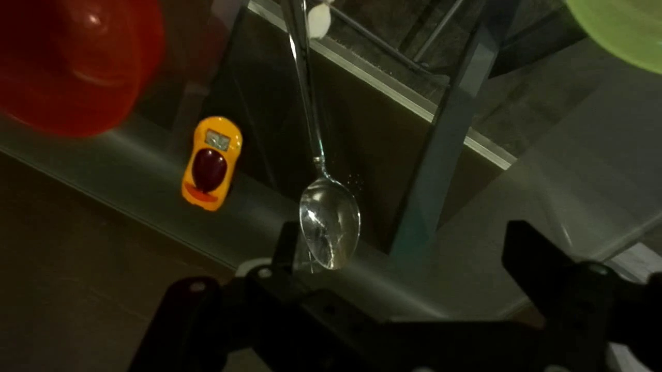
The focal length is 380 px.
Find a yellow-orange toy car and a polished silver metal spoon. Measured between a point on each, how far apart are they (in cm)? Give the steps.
Yellow-orange toy car: at (211, 162), depth: about 24.8 cm
Polished silver metal spoon: at (316, 141), depth: about 24.9 cm
Offset in the image plane: about 7.0 cm
Depth offset = 24.9 - 24.8 = 0.1 cm
Straight-line distance = sqrt(offset in the image plane^2 + depth offset^2) = sqrt(7.0^2 + 0.1^2) = 7.0 cm
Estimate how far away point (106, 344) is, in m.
0.272
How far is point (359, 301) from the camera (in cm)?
33.7
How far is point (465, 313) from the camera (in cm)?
31.8
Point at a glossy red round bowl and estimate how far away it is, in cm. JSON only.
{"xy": [77, 66], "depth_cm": 23.7}
